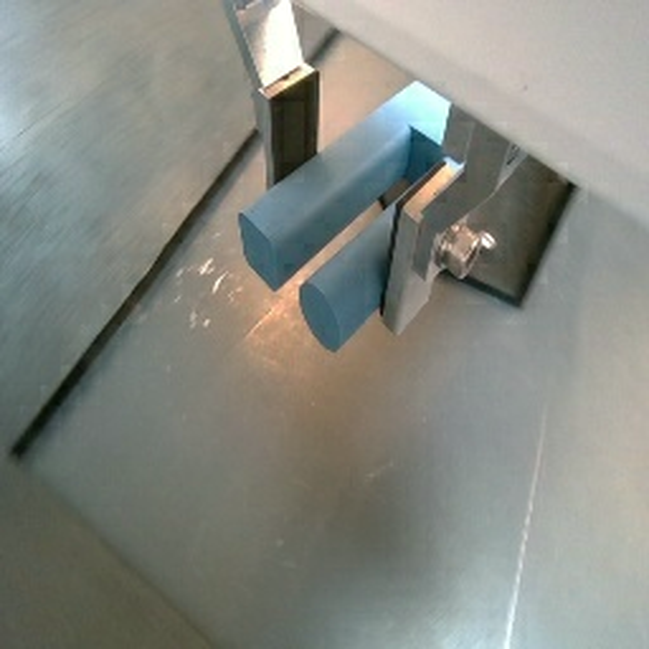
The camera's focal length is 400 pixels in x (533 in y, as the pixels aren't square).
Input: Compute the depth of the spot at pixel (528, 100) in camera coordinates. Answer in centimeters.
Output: Maybe 6 centimeters.
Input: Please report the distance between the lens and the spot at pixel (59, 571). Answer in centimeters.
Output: It's roughly 17 centimeters from the lens.
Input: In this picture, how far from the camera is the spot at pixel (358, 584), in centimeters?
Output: It's roughly 19 centimeters from the lens.
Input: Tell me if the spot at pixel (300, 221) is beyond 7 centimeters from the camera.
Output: Yes
